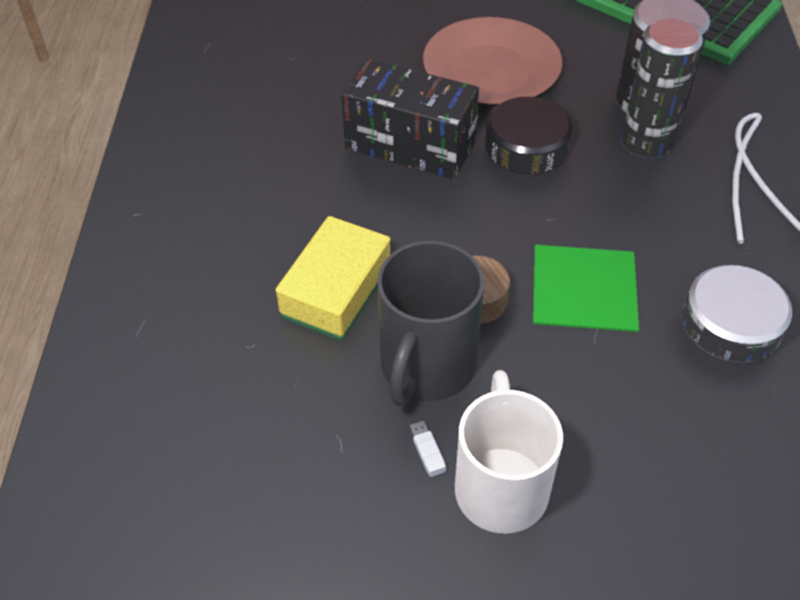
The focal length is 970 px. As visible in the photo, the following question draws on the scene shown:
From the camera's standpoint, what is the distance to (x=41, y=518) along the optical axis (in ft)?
2.425

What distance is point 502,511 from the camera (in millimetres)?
702

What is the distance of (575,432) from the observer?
2.569 ft

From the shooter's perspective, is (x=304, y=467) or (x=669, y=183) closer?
(x=304, y=467)

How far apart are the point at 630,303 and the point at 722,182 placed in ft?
0.629

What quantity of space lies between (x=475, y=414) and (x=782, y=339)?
1.007 ft

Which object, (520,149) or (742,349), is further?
(520,149)

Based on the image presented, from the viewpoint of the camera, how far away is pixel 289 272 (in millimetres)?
839

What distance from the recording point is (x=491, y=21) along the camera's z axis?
110.0 centimetres

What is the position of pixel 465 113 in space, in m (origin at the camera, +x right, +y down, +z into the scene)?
(0.062, -0.177, 0.923)

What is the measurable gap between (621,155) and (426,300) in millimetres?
297

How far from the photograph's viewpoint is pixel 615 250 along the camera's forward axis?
0.905 meters

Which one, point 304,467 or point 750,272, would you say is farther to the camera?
point 750,272

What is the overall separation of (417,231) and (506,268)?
0.307 ft

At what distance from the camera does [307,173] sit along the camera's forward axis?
97.2 cm

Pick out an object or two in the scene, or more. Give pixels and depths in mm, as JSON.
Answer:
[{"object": "mug", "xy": [506, 449], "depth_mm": 769}, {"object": "box", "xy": [410, 117], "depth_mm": 925}]

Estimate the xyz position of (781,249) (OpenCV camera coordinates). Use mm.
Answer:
(354, -47, 905)

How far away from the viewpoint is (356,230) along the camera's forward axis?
870 mm
